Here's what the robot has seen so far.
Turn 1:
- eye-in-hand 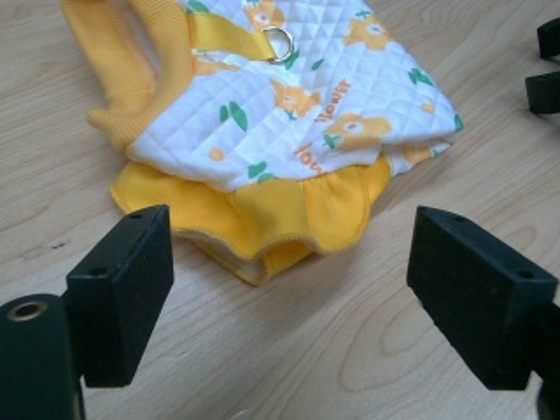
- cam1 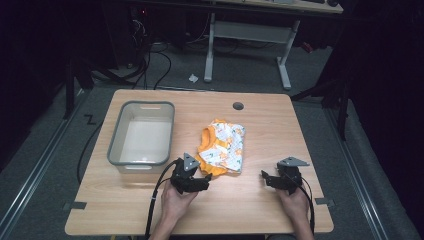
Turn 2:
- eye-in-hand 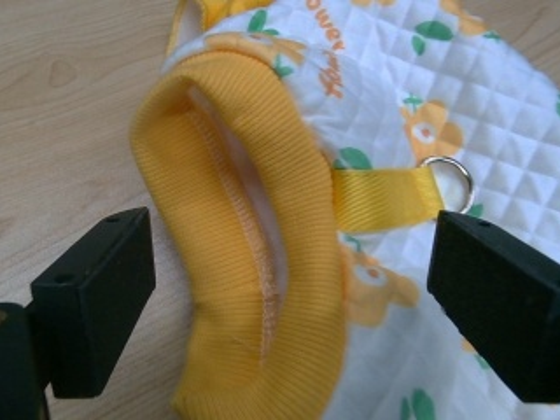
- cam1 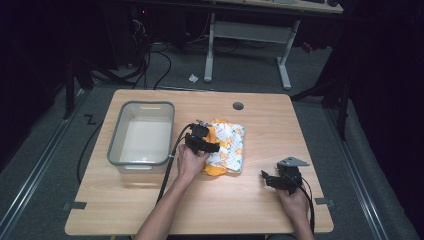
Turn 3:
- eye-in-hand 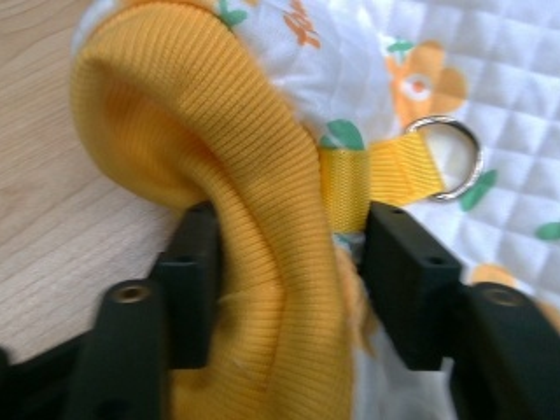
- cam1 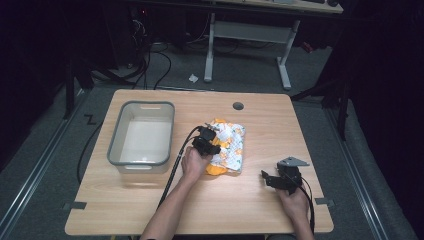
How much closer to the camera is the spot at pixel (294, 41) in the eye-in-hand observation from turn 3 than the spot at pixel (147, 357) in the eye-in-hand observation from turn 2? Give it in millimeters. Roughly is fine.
32mm
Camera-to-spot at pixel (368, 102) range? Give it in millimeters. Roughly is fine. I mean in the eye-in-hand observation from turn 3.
around 88mm
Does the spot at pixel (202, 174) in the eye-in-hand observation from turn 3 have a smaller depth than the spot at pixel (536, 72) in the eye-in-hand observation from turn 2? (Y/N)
Y
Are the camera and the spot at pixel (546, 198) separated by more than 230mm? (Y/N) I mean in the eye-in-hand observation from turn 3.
N
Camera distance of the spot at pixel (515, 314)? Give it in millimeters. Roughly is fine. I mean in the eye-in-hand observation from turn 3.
around 63mm
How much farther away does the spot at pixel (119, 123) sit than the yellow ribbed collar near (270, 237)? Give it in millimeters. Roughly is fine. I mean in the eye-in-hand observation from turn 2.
around 32mm
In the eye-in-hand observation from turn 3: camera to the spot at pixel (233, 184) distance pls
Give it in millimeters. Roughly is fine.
around 79mm
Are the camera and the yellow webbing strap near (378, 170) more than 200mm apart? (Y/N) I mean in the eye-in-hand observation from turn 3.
N
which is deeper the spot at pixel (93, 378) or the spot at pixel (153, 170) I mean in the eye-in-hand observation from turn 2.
the spot at pixel (153, 170)
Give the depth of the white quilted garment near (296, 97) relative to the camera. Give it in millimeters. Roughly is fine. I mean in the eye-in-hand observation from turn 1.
around 200mm
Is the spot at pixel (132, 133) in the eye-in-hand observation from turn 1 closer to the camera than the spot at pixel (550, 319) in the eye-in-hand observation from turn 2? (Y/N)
N
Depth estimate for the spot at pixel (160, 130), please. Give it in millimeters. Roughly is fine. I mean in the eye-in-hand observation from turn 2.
around 117mm
